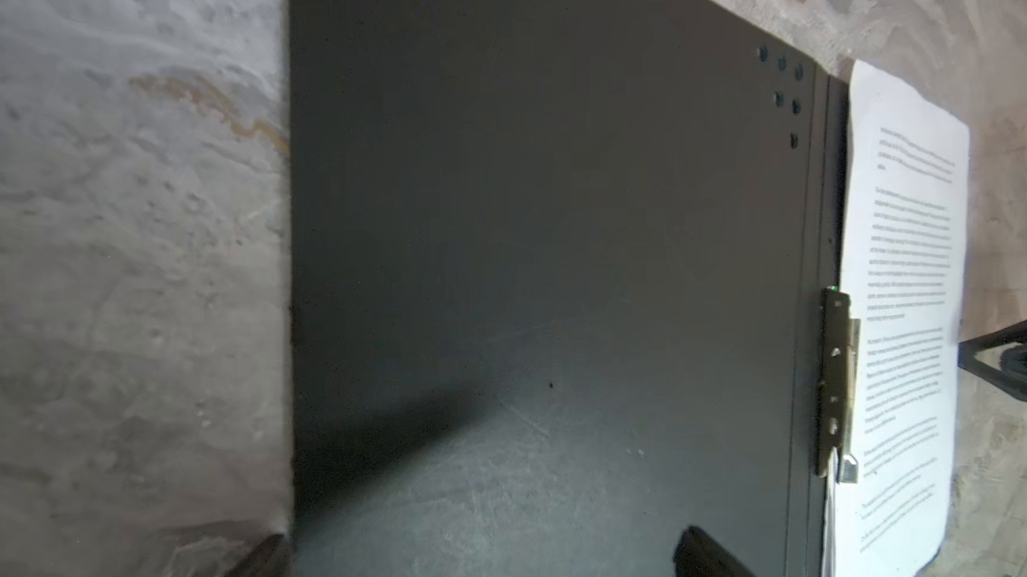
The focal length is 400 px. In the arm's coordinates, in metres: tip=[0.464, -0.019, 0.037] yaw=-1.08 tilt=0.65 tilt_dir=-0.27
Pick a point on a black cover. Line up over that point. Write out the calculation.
Black cover: pixel (542, 238)
Where the gripper would land: (440, 512)
Gap right in the picture ~ 0.033 m
Gap up in the picture ~ 0.077 m
Picture right, in the arm's axes = (cos(yaw), sin(yaw)) = (cos(-1.08), sin(-1.08)) = (0.471, -0.882)
Picture up, in the arm's axes = (-sin(yaw), cos(yaw)) = (0.882, 0.471)
Move = gap right * picture right + gap up * picture up = 0.033 * (0.471, -0.882) + 0.077 * (0.882, 0.471) = (0.083, 0.007) m
Target = tip + move = (0.464, -0.019) + (0.083, 0.007) = (0.547, -0.012) m
Distance to move = sqrt(0.083**2 + 0.007**2) = 0.083 m
Lined up before the move (within 0.02 m)? 0.083 >= 0.02, so no
